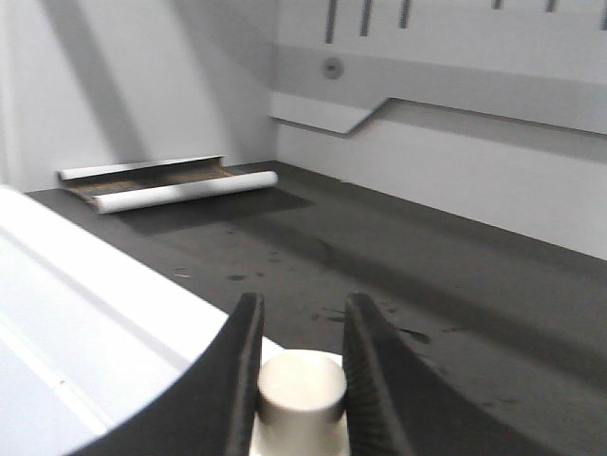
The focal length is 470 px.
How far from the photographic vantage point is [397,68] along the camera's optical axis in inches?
43.06

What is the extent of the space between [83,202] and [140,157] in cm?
22.0

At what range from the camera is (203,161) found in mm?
1154

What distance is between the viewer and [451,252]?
2.836 ft

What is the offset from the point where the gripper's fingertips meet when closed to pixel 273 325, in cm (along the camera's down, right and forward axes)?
(10.4, -3.7, 43.7)

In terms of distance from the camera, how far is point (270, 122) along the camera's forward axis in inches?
53.59

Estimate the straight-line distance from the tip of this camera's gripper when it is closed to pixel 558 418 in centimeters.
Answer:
46.3

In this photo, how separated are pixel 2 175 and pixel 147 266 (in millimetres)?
390

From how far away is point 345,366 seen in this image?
0.11m

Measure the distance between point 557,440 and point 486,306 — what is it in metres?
0.25

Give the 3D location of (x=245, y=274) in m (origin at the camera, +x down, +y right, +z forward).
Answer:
(0.088, -0.085, 0.671)

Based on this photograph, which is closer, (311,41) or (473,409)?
(473,409)

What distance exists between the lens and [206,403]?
0.07m

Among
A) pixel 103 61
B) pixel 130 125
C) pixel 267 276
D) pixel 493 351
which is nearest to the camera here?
pixel 493 351

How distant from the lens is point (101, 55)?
91.8 cm

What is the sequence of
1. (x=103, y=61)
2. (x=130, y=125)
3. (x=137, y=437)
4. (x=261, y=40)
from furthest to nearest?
1. (x=261, y=40)
2. (x=130, y=125)
3. (x=103, y=61)
4. (x=137, y=437)

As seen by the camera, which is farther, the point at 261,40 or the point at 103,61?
the point at 261,40

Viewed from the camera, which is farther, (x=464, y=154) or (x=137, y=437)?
(x=464, y=154)

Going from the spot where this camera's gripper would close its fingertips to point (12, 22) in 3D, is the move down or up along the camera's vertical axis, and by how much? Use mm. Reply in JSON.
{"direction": "up", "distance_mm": 346}

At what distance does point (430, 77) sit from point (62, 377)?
3.007ft

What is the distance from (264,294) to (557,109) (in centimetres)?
68.6

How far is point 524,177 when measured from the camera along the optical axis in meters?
0.99

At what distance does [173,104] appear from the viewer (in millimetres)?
1077

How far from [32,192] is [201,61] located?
0.47 metres

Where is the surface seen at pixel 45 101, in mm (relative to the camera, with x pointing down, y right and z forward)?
(-203, -470, 858)

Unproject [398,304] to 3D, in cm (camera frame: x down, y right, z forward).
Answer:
(12.6, 13.0, 64.7)

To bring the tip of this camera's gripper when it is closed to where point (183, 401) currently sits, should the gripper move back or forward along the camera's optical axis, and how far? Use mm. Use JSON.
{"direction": "back", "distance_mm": 49}
